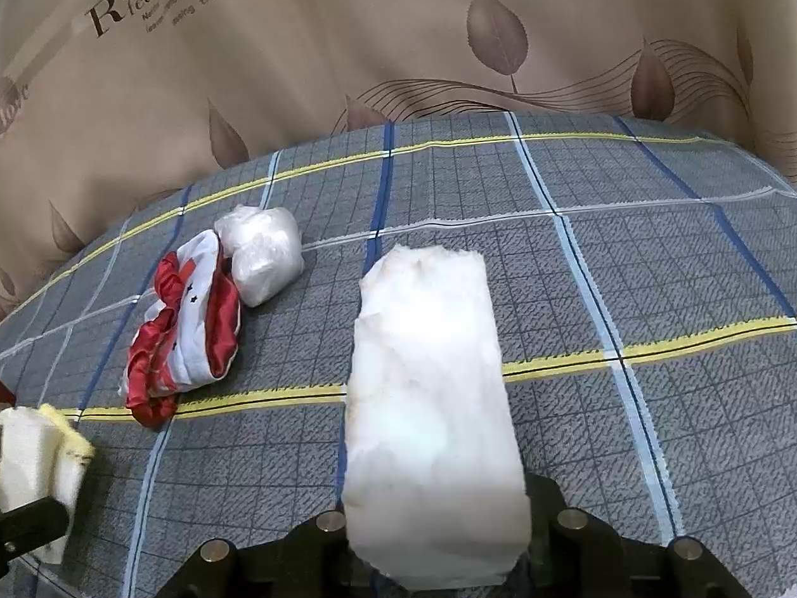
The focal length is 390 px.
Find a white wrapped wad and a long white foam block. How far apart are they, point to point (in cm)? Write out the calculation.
White wrapped wad: at (262, 258), depth ~ 17.7 cm
Long white foam block: at (432, 411), depth ~ 6.9 cm
Offset in the image plane ~ 10.6 cm
Depth offset = 17.7 - 6.9 = 10.8 cm
Distance = sqrt(offset in the image plane**2 + depth offset**2) = sqrt(10.6**2 + 10.8**2) = 15.1 cm
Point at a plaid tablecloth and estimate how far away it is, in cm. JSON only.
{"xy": [704, 329], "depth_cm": 14.4}
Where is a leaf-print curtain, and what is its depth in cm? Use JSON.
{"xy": [451, 10], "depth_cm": 23.7}
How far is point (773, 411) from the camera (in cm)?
11.3
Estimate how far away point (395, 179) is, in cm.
26.1
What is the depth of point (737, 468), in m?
0.10
